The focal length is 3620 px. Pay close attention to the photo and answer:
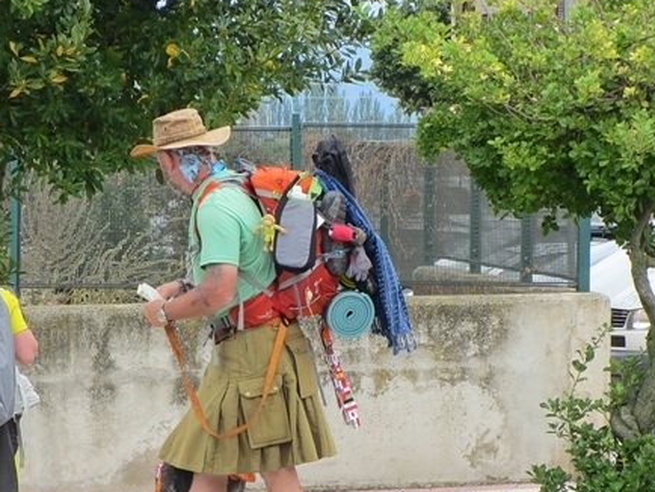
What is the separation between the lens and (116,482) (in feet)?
88.6

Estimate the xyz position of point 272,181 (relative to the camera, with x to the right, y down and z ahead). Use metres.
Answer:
(-0.21, -0.24, 13.66)

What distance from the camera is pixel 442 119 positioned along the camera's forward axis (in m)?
18.3

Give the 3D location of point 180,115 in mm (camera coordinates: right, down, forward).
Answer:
(-560, -497, 13771)

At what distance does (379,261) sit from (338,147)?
1.62ft

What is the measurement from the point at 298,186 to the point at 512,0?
4.63 m

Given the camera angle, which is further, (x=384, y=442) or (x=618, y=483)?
(x=384, y=442)

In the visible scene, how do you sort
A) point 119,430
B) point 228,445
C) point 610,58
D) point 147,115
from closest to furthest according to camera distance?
point 228,445 → point 610,58 → point 147,115 → point 119,430

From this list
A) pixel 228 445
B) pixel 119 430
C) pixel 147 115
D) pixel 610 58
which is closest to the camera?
pixel 228 445

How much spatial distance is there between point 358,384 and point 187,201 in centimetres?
194

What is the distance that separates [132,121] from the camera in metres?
20.9

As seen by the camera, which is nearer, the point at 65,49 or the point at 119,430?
the point at 65,49

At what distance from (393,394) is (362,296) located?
13.7 meters

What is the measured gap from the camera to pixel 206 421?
13.7 meters

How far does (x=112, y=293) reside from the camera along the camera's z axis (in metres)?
27.4

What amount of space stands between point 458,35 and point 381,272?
4193 mm

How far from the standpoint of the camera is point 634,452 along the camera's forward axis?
1808 centimetres

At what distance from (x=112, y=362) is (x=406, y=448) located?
2455mm

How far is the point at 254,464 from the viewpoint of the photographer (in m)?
13.7

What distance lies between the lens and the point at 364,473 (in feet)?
90.8

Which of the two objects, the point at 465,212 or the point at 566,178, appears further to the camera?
the point at 465,212

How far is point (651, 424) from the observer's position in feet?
60.1

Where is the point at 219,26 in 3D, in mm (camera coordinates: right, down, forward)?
(-623, -1268, 20896)
